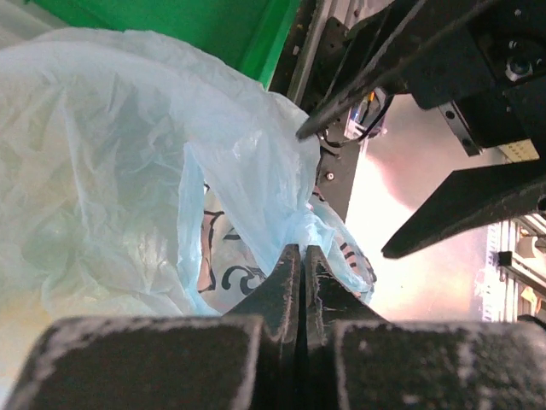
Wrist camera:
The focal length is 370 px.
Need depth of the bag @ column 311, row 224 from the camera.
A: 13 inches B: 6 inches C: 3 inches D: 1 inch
B: 6 inches
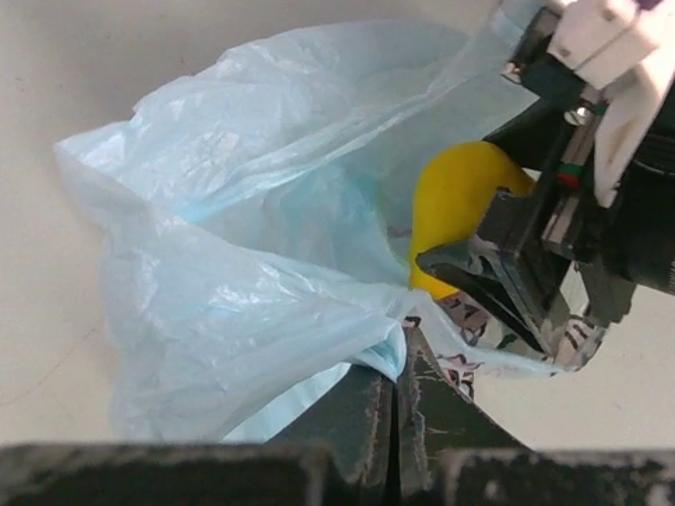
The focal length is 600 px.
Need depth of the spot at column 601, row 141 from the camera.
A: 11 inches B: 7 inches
B: 7 inches
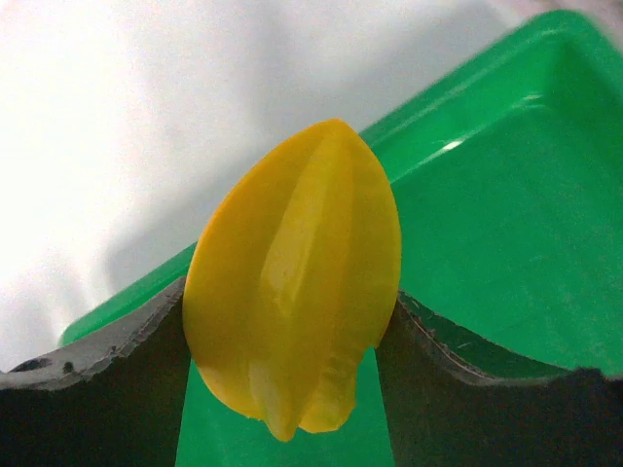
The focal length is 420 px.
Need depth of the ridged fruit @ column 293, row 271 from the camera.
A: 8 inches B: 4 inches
B: 4 inches
